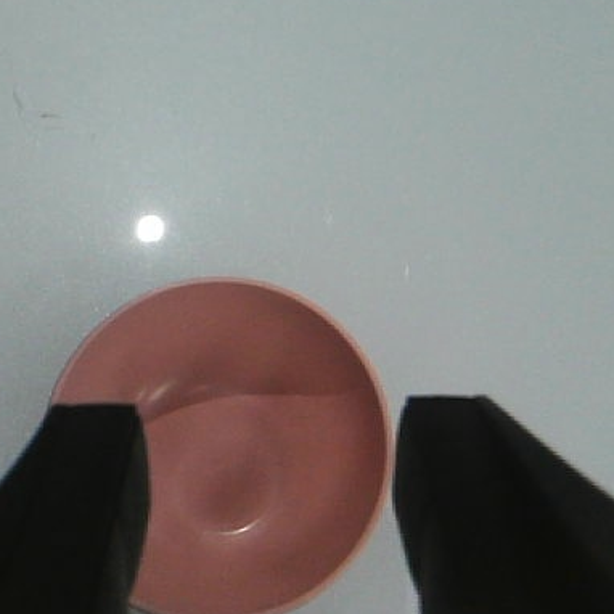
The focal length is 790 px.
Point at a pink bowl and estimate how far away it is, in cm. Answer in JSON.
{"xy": [254, 394], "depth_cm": 36.1}
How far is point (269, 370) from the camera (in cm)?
35.7
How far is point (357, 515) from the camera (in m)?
0.299
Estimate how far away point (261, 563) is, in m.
0.312
